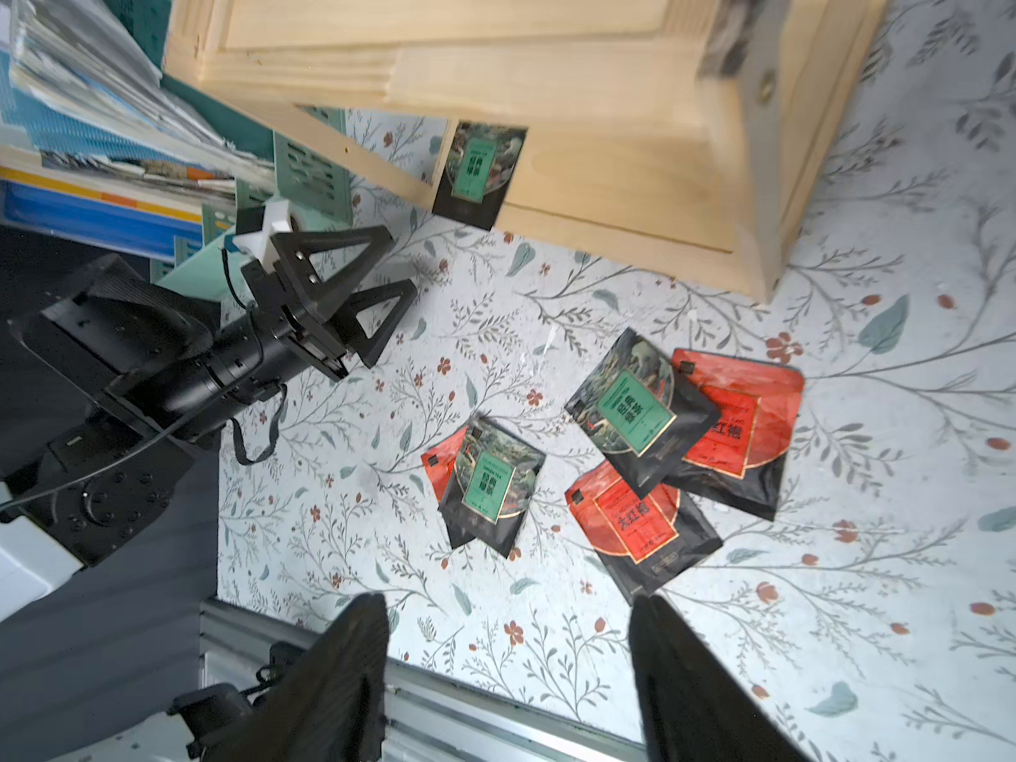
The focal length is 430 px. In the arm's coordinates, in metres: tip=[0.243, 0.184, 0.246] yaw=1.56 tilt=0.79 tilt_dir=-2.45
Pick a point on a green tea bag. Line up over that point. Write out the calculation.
Green tea bag: pixel (491, 485)
Going straight down, the gripper lands at: (700, 489)
Error right in the picture ≈ -0.170 m
Error up in the picture ≈ -0.010 m
Picture right, in the arm's axes = (cos(yaw), sin(yaw)) = (cos(1.56), sin(1.56)) = (0.011, 1.000)
Picture up, in the arm's axes = (-sin(yaw), cos(yaw)) = (-1.000, 0.011)
Move = error right × picture right + error up × picture up = -0.170 × (0.011, 1.000) + (-0.010) × (-1.000, 0.011) = (0.008, -0.170) m
New position = tip + move = (0.243, 0.184) + (0.008, -0.170) = (0.251, 0.014) m
Length of the move = √(0.008² + (-0.170)²) = 0.170 m
Lined up already (within 0.02 m)? 0.170 ≥ 0.02, so no
